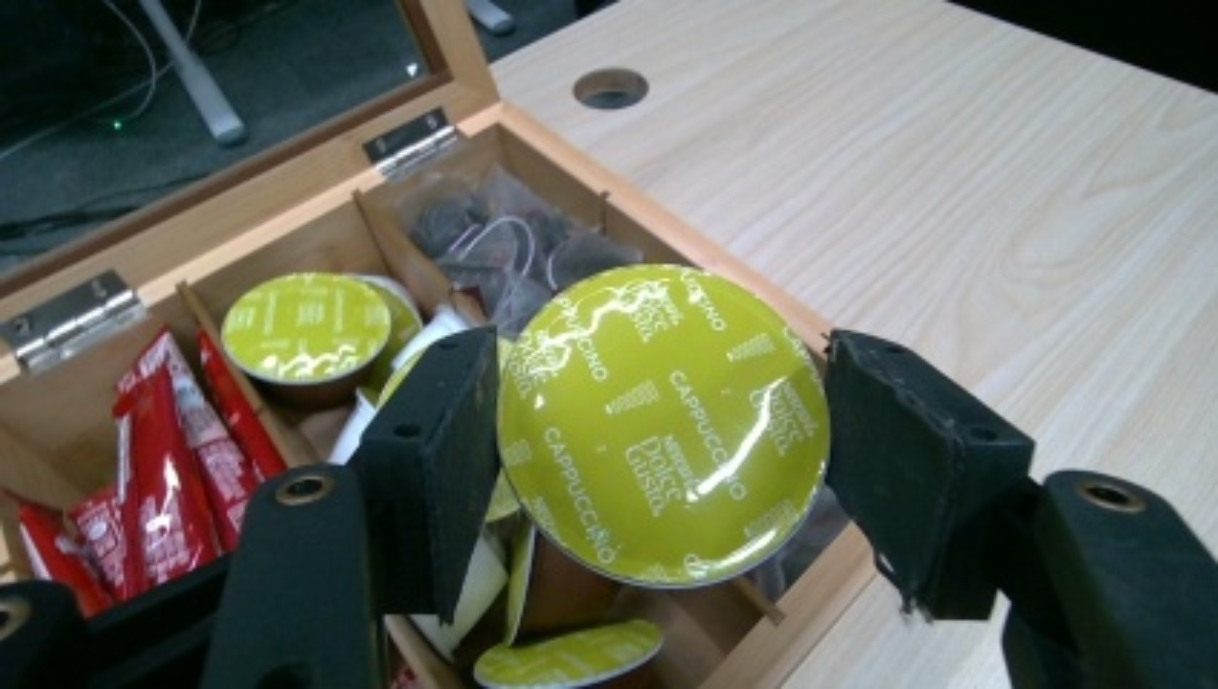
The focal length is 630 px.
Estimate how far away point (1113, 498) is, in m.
0.06
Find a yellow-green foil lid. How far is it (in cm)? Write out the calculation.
Position in the image: (665, 409)
Endpoints: (501, 424), (828, 424)
Size in the image = 828 - 501 = 327 px
True size: about 4.5 cm
Depth = focal length * true size / size in the image = 630 * 4.5 / 327 = 8.7 cm
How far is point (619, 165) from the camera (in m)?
0.36
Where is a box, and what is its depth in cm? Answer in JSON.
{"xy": [288, 213], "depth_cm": 24.3}
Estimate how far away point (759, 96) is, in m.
0.40
